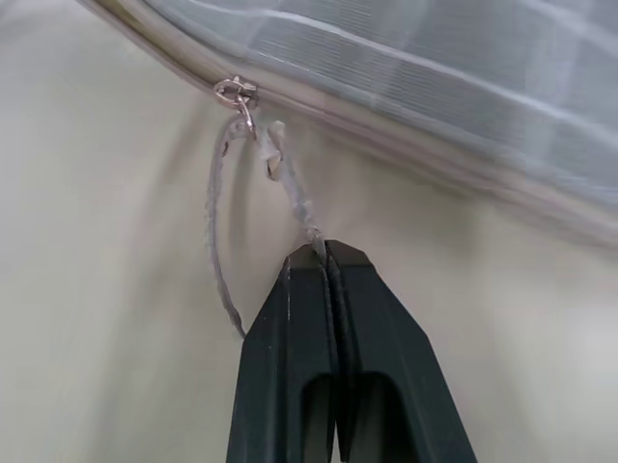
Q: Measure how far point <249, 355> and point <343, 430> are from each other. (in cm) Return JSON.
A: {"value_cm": 2.1}
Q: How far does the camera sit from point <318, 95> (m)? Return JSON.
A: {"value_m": 0.089}
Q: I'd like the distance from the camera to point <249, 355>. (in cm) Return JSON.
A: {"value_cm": 6.2}
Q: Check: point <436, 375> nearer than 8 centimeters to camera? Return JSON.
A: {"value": true}
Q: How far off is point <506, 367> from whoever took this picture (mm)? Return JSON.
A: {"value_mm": 89}
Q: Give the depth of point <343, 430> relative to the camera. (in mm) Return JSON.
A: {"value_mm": 65}
